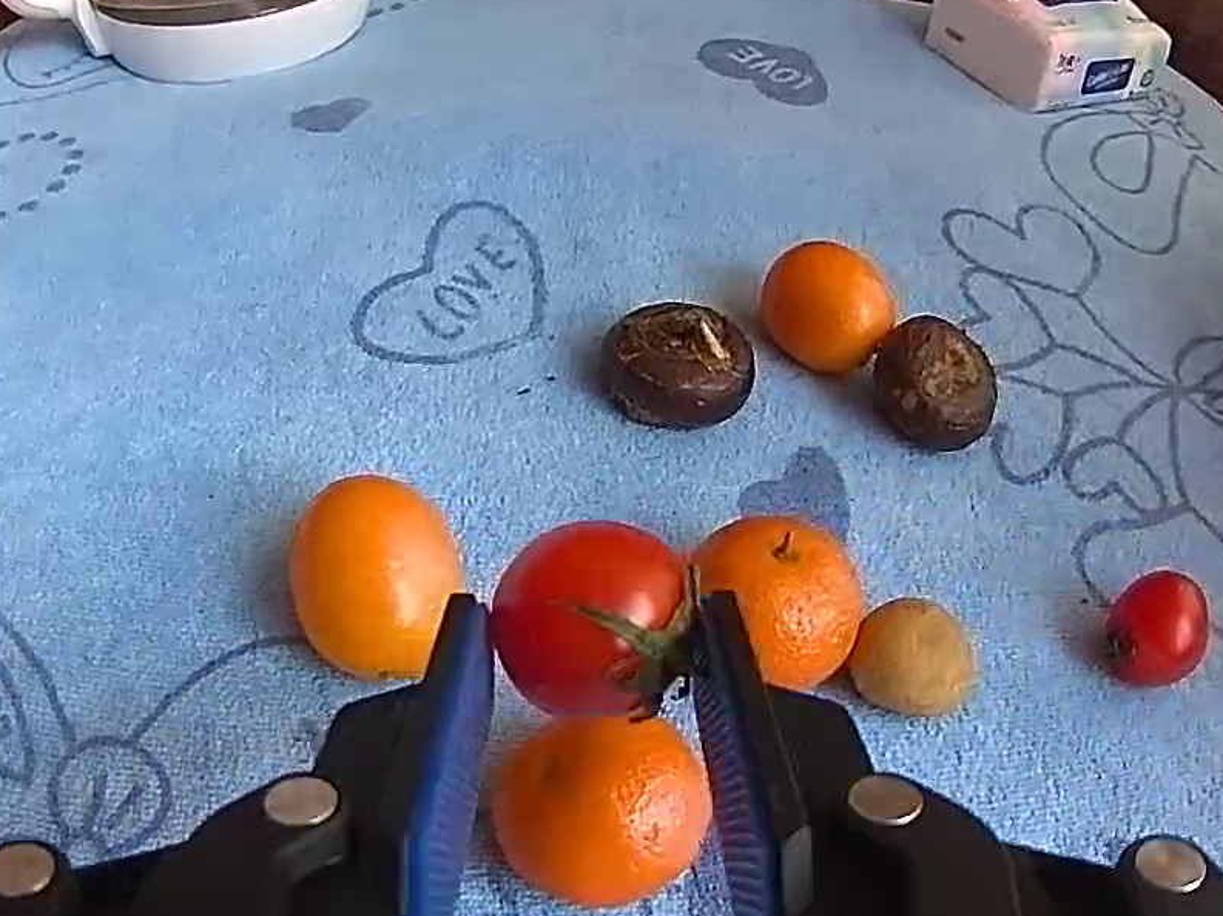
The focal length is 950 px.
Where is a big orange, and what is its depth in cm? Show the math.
Pixel: (373, 568)
Edge pixels: (330, 660), (412, 489)
Span in the image = sqrt((412 - 330)^2 + (660 - 489)^2) = 190 px
True span: about 3.9 cm
Distance = focal length * true span / span in the image = 950 * 3.9 / 190 = 19.5 cm
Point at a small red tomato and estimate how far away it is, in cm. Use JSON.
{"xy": [1162, 616], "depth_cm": 19.4}
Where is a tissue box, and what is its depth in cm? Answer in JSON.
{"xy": [1094, 45], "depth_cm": 43.9}
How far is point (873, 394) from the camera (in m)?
0.263
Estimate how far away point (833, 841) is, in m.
0.075
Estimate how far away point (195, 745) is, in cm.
17.4
